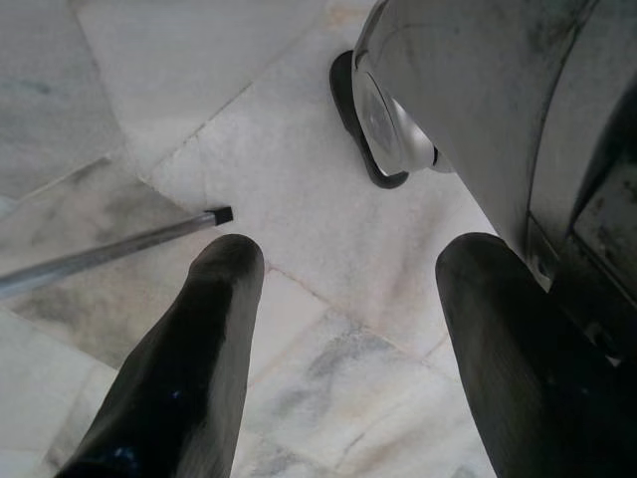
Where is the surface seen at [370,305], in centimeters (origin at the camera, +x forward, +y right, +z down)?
(61.9, 6.9, 9.6)

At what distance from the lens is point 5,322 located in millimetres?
609

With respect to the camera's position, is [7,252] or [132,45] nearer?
[132,45]

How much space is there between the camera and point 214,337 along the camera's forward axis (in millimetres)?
68

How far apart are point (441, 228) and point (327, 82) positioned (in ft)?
0.85

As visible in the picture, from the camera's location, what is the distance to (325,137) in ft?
1.79

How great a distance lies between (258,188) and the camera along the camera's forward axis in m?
0.56

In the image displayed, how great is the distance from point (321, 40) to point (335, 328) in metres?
0.41

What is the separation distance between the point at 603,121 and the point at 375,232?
0.52m

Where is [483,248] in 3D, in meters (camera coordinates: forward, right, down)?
(0.093, 0.036, 0.001)

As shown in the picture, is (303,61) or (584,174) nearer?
(584,174)

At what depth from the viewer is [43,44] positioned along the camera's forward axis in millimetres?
502

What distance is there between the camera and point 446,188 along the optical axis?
567mm

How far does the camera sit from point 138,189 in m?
0.56

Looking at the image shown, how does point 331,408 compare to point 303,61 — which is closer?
point 303,61

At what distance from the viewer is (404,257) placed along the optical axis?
59.7 centimetres

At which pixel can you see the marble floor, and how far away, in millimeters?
(300, 209), 574 millimeters

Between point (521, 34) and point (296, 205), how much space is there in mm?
496
